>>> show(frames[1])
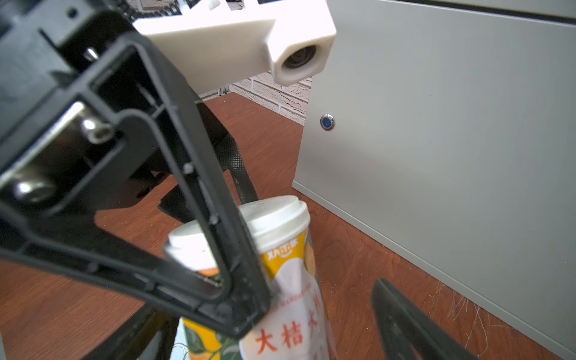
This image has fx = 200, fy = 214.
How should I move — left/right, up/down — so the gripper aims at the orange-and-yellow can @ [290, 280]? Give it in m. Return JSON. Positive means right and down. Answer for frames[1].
{"right_m": 0.01, "down_m": -0.03}

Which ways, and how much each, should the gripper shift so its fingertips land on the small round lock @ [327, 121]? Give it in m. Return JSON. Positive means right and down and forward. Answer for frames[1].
{"right_m": 0.09, "down_m": -0.01, "forward_m": 0.27}

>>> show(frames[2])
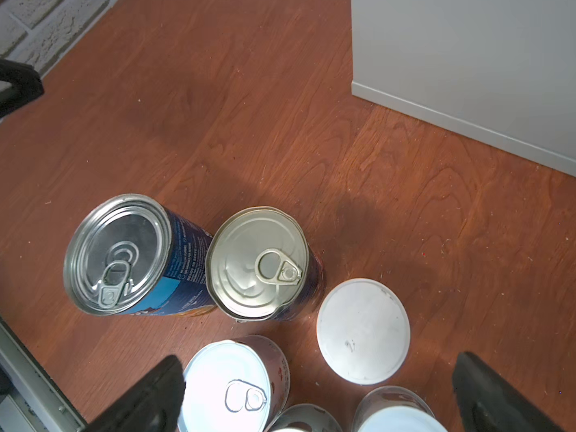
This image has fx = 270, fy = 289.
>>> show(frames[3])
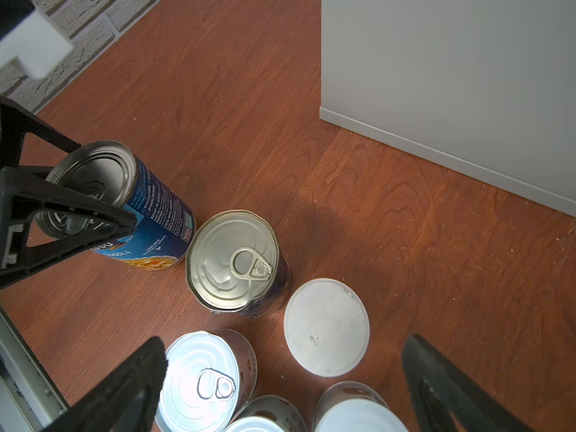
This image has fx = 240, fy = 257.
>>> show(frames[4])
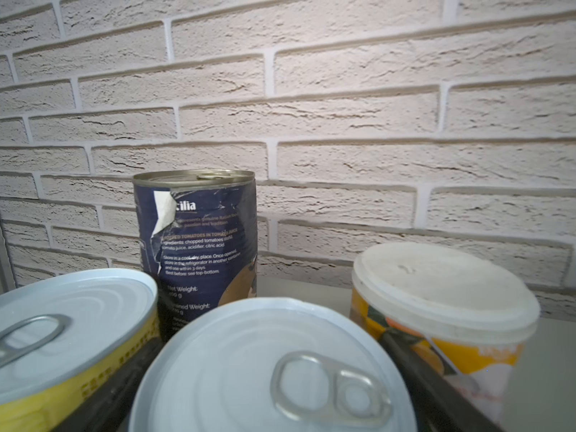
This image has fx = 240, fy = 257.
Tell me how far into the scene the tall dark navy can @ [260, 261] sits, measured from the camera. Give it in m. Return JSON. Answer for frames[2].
{"estimate_m": 0.19}

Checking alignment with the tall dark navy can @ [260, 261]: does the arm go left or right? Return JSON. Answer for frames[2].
{"estimate": "left"}

